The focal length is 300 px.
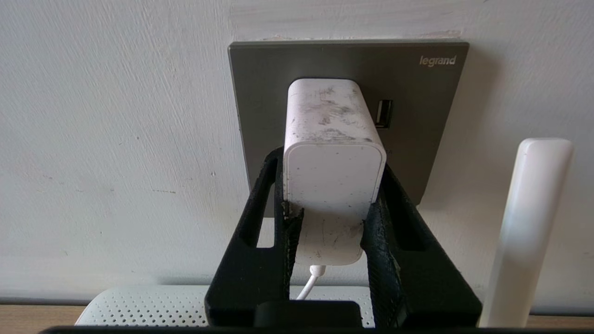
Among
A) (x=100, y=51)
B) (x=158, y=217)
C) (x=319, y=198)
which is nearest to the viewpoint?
(x=319, y=198)

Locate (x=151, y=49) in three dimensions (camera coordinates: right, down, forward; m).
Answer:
(-0.059, -0.048, 0.120)

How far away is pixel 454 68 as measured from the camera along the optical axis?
112 mm

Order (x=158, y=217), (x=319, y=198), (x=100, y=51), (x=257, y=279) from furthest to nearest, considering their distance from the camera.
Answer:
(x=158, y=217)
(x=100, y=51)
(x=319, y=198)
(x=257, y=279)

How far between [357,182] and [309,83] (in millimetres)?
43

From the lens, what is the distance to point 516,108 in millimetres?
134

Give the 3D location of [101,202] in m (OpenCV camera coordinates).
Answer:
(-0.111, 0.018, 0.168)

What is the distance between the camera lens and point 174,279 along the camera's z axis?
208 mm

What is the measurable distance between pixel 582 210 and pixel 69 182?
28.5 cm

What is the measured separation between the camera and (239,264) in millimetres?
74

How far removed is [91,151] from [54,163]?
0.078 feet

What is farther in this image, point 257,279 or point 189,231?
point 189,231

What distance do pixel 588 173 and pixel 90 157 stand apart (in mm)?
256

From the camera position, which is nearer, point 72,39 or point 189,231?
point 72,39

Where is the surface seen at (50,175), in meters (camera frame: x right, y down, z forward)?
(-0.132, 0.003, 0.158)

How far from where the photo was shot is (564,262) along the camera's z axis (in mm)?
191

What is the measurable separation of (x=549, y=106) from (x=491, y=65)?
0.124 feet

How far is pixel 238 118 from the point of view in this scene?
0.126 metres

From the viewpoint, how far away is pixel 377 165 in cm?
9.1

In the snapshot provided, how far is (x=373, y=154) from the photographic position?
0.089m

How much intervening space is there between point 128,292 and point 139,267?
1.7cm

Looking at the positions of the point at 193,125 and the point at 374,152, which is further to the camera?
the point at 193,125

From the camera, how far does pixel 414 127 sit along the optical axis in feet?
0.410
